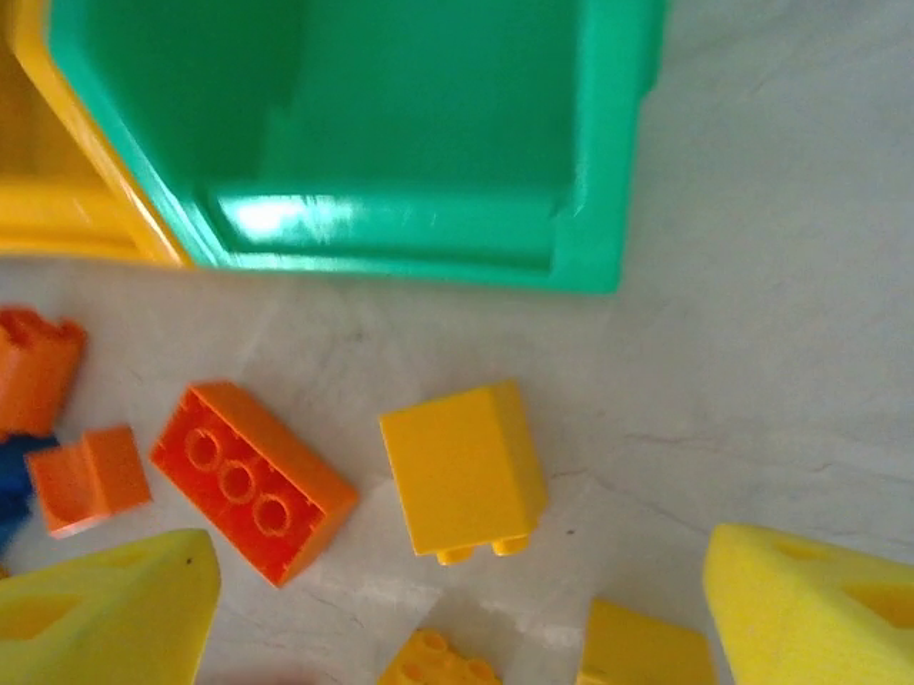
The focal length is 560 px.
Of the yellow bin near 72,200 and the green container near 430,139, the object farther from the gripper's fingertips is the yellow bin.
From the camera's view, relative to the orange brick near 87,481, the green container near 430,139 is on the right.
Along the image's vertical axis, the orange brick near 87,481 is displaced from the yellow bin near 72,200 in this direction: down.
